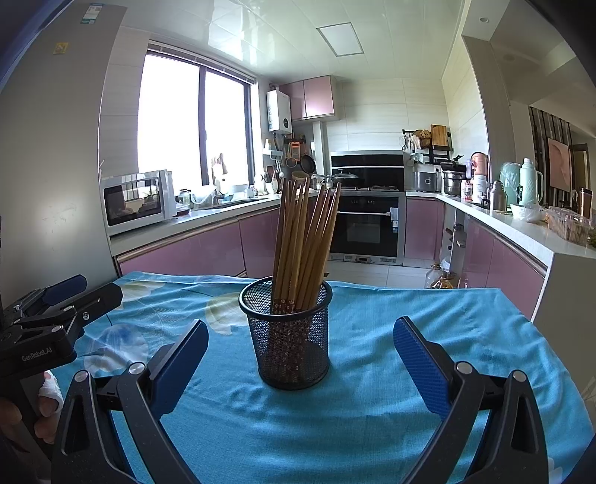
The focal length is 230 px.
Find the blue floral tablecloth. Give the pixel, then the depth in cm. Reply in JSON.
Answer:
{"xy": [373, 409], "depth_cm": 17.4}

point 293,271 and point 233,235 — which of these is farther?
point 233,235

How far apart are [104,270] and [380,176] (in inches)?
105.22

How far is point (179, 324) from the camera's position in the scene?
32.9 centimetres

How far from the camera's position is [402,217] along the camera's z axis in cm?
212.8

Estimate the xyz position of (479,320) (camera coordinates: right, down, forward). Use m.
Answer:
(0.277, 0.096, 0.262)

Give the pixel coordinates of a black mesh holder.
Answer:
(291, 335)

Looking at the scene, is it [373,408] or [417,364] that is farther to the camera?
[373,408]

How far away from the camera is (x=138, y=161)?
108.0cm

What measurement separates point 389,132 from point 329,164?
0.89m

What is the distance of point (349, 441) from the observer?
143 millimetres

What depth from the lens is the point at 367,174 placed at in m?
2.49

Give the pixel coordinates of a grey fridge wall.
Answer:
[48,168]

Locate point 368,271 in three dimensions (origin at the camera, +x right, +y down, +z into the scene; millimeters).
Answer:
(705, 141, 2273)

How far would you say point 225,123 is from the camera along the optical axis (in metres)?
1.95

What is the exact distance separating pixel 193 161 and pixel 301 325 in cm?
192.7

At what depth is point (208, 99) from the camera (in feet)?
5.40

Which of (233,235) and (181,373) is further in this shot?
(233,235)

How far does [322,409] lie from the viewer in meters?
0.18

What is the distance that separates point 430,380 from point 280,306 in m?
0.18
